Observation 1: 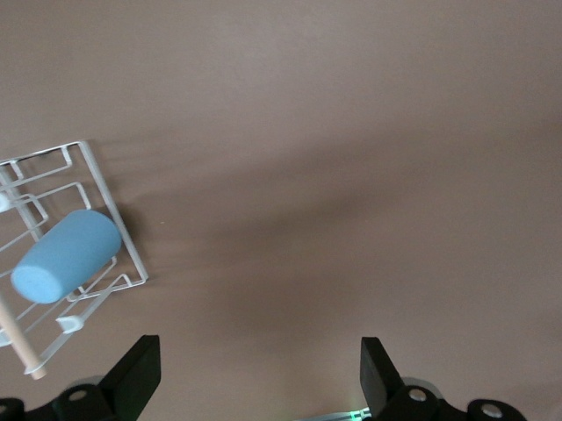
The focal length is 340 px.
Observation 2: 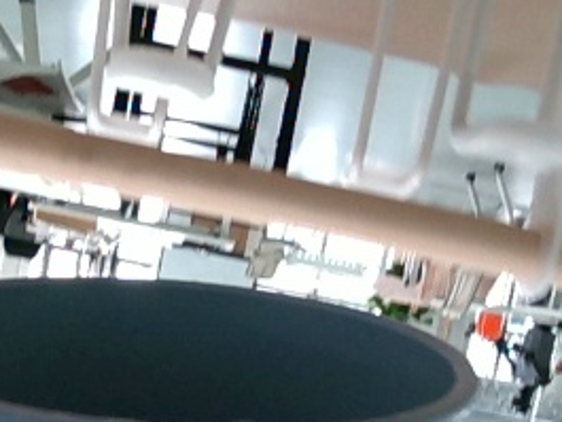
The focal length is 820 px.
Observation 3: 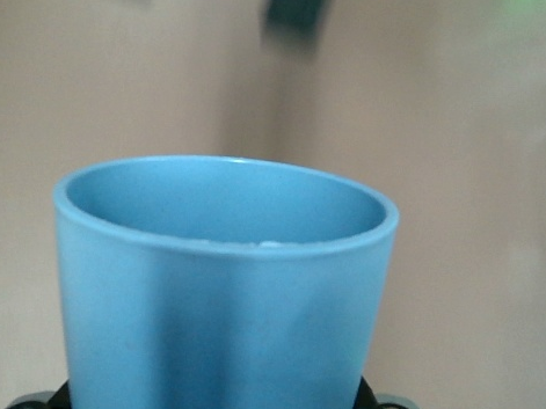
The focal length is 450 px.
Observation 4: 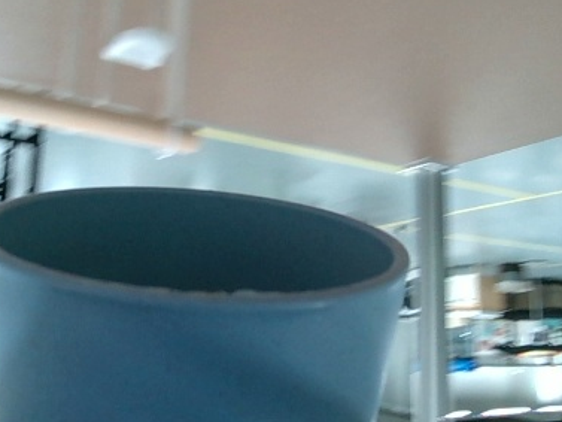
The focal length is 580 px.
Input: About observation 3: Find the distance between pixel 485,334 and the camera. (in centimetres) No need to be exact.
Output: About 58 cm.
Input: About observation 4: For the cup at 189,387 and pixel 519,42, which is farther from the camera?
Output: I'd go with pixel 519,42.
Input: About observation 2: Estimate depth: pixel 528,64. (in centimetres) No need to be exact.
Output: The camera is 60 cm from pixel 528,64.
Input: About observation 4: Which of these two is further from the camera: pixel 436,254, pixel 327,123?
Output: Pixel 436,254 is more distant.
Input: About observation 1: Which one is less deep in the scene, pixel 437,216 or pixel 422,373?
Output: Should be pixel 437,216.
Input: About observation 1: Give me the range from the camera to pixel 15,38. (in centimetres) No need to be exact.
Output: Estimated at 42 cm.
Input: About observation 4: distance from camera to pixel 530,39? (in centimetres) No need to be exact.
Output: Pixel 530,39 sits about 54 cm away.
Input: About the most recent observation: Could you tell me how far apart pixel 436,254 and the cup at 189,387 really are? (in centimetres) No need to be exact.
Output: I'd say 97 cm.
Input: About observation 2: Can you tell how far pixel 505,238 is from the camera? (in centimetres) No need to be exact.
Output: I'd estimate 21 cm.
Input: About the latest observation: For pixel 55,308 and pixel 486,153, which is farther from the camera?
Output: I think pixel 486,153.
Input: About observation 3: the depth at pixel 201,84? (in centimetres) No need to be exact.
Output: Approximately 55 cm.
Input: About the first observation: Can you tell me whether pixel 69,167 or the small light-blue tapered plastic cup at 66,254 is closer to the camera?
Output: Looks like the small light-blue tapered plastic cup at 66,254.
